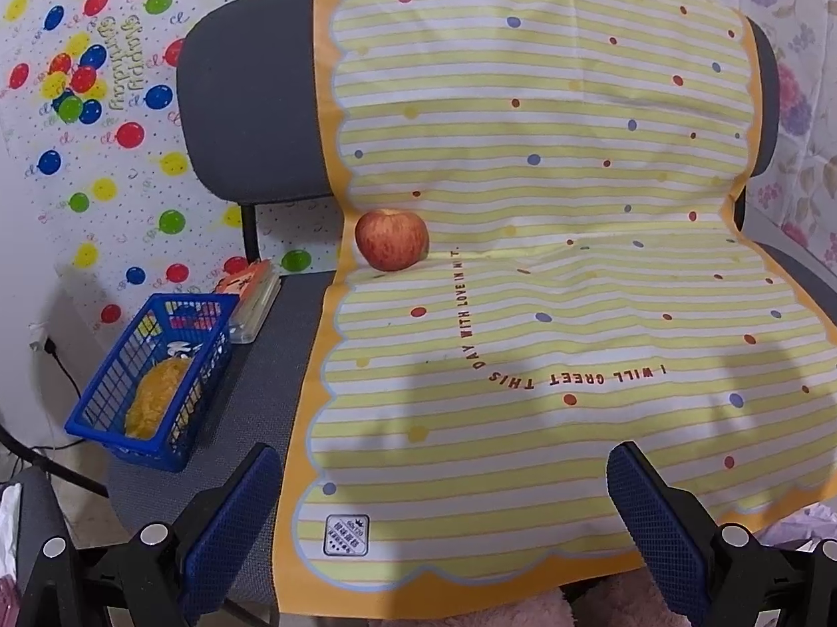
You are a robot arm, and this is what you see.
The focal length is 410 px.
To be centred horizontally in the shot, must the blue basket near [196, 320] move to the right or to the left? Format: JSON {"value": "right"}
Pretend the robot grabs the striped cloth near [569, 125] and brings it to the red apple. Does the gripper carry it left or right in the frame? Format: JSON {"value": "left"}
Is the red apple less than 40 mm in width? Format: JSON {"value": false}
